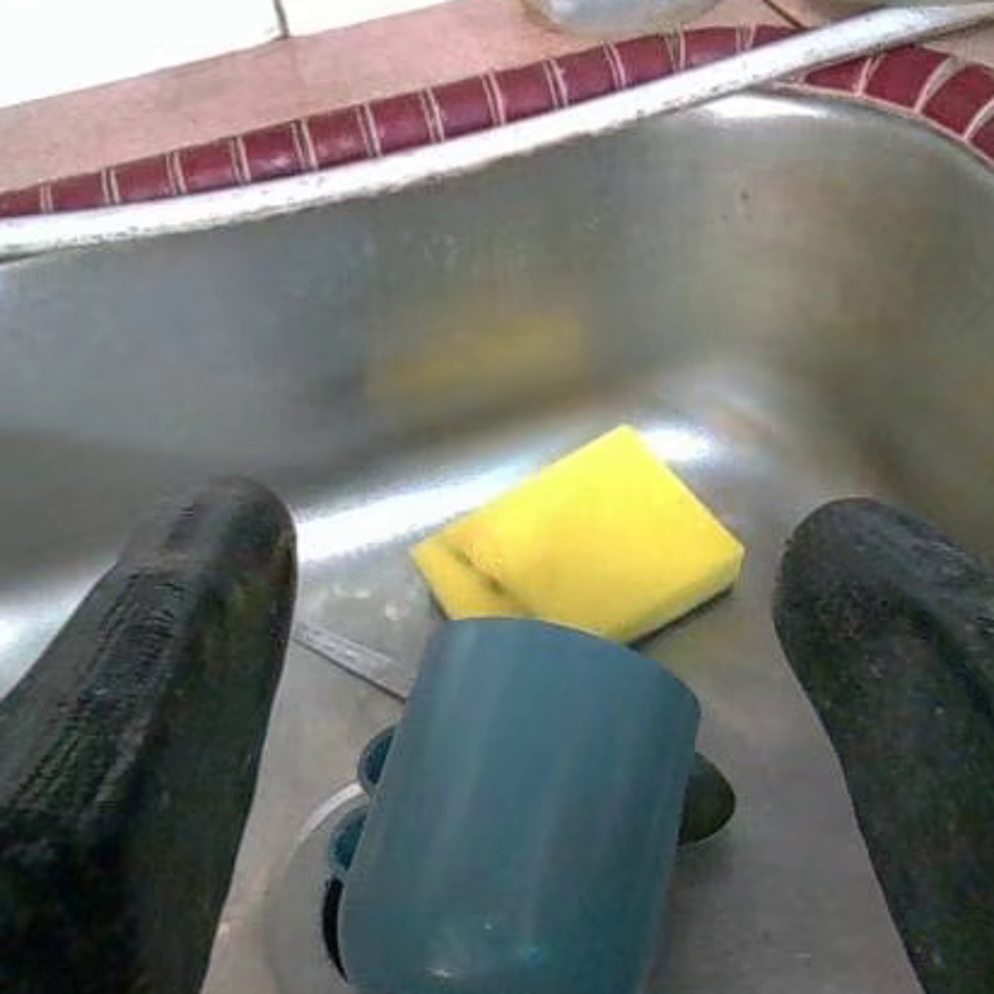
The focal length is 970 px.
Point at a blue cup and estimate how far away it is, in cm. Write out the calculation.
Location: (507, 874)
Edges: (370, 809), (671, 866)
Size in pixels = sqrt((671 - 370)^2 + (866 - 809)^2) = 306 px
True size ≈ 7.9 cm
Distance from the camera = focal length * true size / size in pixels = 970 * 7.9 / 306 = 25.0 cm
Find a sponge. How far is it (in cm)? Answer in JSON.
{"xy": [604, 548], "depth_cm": 33.5}
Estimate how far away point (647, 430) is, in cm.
36.7
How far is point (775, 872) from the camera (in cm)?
28.1
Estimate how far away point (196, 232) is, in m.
0.282
